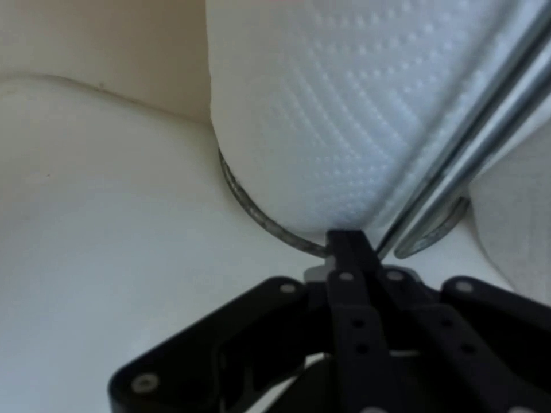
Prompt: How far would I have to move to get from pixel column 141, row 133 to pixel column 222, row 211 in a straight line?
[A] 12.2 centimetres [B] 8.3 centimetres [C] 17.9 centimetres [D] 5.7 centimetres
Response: D

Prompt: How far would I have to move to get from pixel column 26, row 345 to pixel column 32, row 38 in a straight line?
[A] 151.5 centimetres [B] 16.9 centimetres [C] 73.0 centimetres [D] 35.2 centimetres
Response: B

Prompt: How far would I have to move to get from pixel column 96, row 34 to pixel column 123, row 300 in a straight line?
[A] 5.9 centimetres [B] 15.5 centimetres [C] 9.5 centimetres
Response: B

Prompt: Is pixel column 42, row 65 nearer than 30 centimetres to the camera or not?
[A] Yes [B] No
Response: A

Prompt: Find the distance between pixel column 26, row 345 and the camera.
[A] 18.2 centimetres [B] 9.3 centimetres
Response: A

